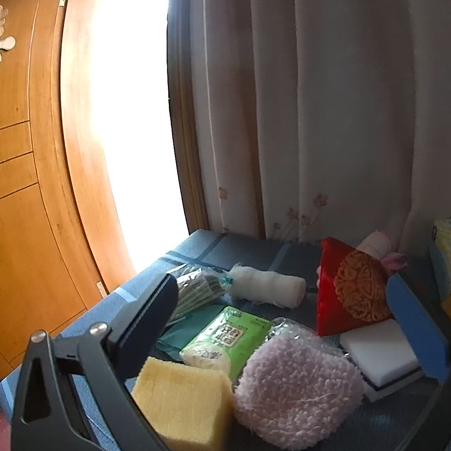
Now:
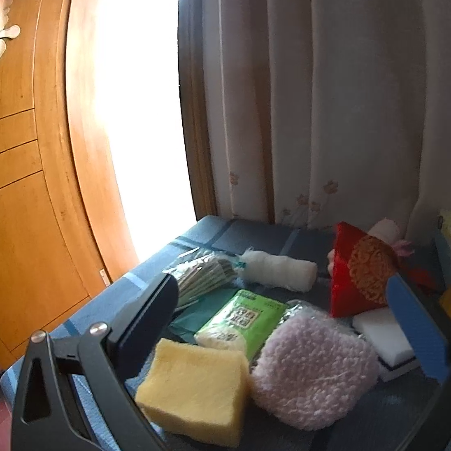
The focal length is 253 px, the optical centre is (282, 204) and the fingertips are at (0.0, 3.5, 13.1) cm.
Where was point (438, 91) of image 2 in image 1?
[428, 97]
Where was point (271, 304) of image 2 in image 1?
[256, 322]
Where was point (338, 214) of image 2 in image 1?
[329, 227]
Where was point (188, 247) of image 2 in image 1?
[178, 262]
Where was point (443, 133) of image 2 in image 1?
[436, 141]
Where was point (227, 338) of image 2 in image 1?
[211, 356]
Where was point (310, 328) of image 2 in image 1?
[292, 349]
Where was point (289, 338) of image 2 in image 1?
[270, 359]
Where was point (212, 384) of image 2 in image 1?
[194, 403]
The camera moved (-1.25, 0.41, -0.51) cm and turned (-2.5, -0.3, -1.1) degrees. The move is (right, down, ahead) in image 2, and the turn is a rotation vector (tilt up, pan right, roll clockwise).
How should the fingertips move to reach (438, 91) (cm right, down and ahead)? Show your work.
In image 1: (428, 97)
Lens distortion: too large to triangulate
Depth by eye ≈ 22.7 cm
Right of the camera ≈ 17.7 cm
Down from the camera ≈ -12.9 cm
From the fingertips = (right, down, depth) − fingertips = (17.7, -12.9, 22.7) − (0.0, 3.5, 13.1) = (17.7, -16.4, 9.6) cm
If I closed now, would that point be between the fingertips? no
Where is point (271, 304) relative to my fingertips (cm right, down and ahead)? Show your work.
In image 1: (256, 322)
Lens distortion: too large to triangulate
Depth by eye ≈ 19.7 cm
Right of the camera ≈ -0.9 cm
Down from the camera ≈ 8.3 cm
From the fingertips = (right, down, depth) − fingertips = (-0.9, 8.3, 19.7) − (0.0, 3.5, 13.1) = (-0.9, 4.8, 6.6) cm
If I closed now, would that point be between the fingertips? no
